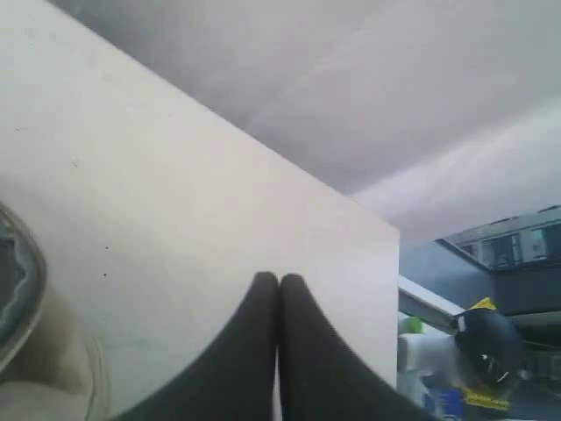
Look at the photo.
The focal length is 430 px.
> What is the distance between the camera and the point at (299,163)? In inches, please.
24.4 in.
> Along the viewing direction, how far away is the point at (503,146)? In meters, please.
0.532 m.
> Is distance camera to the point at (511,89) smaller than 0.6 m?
Yep.
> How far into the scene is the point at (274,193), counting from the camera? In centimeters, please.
49.3 cm.
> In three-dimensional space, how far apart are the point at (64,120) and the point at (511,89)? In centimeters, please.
43.5 cm.
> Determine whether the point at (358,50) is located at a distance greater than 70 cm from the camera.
Nope.
